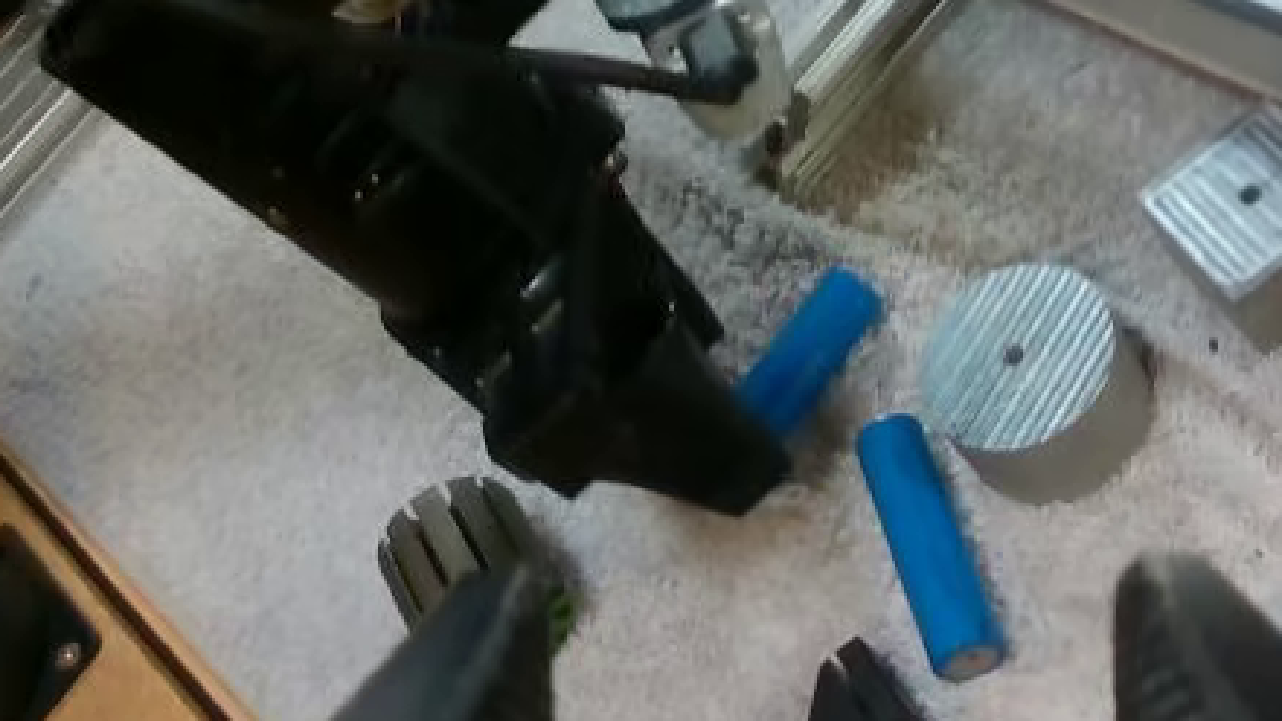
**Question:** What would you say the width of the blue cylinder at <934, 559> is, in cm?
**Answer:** approximately 1.7 centimeters

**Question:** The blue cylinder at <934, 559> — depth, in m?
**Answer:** approximately 0.412 meters

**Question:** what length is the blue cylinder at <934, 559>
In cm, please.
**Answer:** approximately 6.5 centimeters

